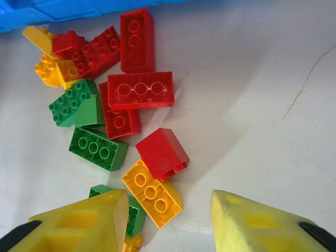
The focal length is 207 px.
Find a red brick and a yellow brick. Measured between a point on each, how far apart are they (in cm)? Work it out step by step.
Red brick: pixel (162, 153), depth: about 19.1 cm
Yellow brick: pixel (152, 193), depth: about 20.5 cm
Offset in the image plane: about 4.3 cm
Depth offset = 20.5 - 19.1 = 1.4 cm
Straight-line distance = sqrt(offset in the image plane^2 + depth offset^2) = sqrt(4.3^2 + 1.4^2) = 4.5 cm
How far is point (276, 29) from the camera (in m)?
0.190
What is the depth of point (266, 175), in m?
0.186
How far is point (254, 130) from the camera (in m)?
0.192
